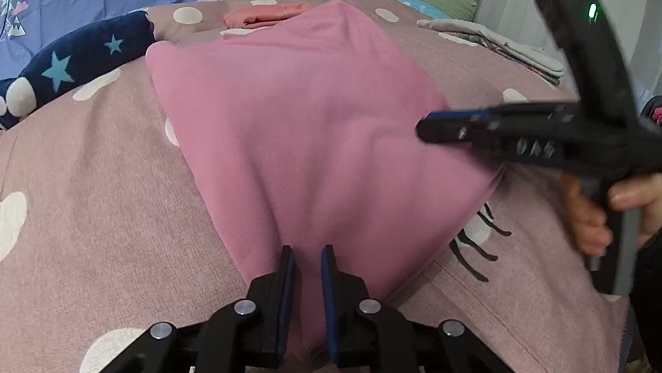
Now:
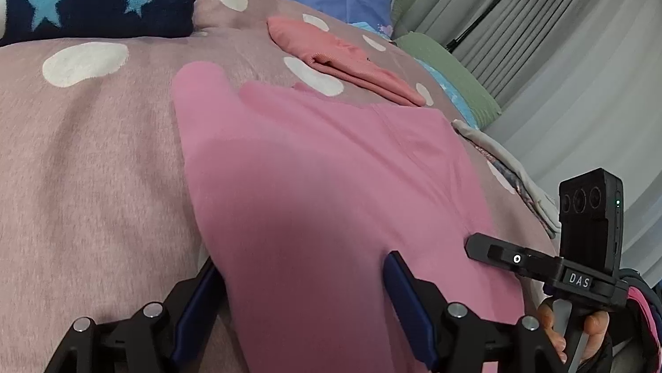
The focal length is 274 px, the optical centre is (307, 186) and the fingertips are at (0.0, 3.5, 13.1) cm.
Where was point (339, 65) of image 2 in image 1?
[266, 17]
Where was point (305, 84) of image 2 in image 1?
[231, 34]
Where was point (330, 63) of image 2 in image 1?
[259, 19]
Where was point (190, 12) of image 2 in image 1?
[150, 34]
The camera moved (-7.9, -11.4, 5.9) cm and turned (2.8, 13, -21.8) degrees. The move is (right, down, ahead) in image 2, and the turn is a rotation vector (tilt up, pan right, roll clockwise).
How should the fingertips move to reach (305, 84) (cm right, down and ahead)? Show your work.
In image 1: (231, 34)
Lens distortion: large, but it has little effect on this depth
Corrected for the turn = (231, 34) rotated by (-2.8, -13, 21.8) degrees = (228, 12)
Parallax in x = 228 - 305 = -77 px
Pixels from centre = 228 - 307 = -79 px
Depth = (focal length * move right - pixels from centre * move ahead) / parallax = (274 * (-7.9) - (-79) * 5.9) / (-77) = (-2164.6 - (-466.1)) / (-77) = -1698.5 / (-77) = 22.1 cm
Right of the camera ≈ -0.2 cm
Down from the camera ≈ -8.7 cm
Offset = (right, down, depth) - fingertips = (-0.2, -8.7, 22.1) - (0.0, 3.5, 13.1) = (-0.2, -12.2, 9.0) cm
Between the fingers? no
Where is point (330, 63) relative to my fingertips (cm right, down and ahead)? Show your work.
In image 1: (259, 19)
Lens distortion: large, but it has little effect on this depth
Corrected for the turn = (259, 19) rotated by (-2.8, -13, 21.8) degrees = (261, 13)
Parallax in x = 261 - 330 = -69 px
Pixels from centre = 261 - 307 = -46 px
Depth = (focal length * move right - pixels from centre * move ahead) / parallax = (274 * (-7.9) - (-46) * 5.9) / (-69) = (-2164.6 - (-271.4)) / (-69) = -1893.2 / (-69) = 27.4 cm
Right of the camera ≈ 2.5 cm
Down from the camera ≈ -13.2 cm
Offset = (right, down, depth) - fingertips = (2.5, -13.2, 27.4) - (0.0, 3.5, 13.1) = (2.5, -16.7, 14.3) cm
Between the fingers? no
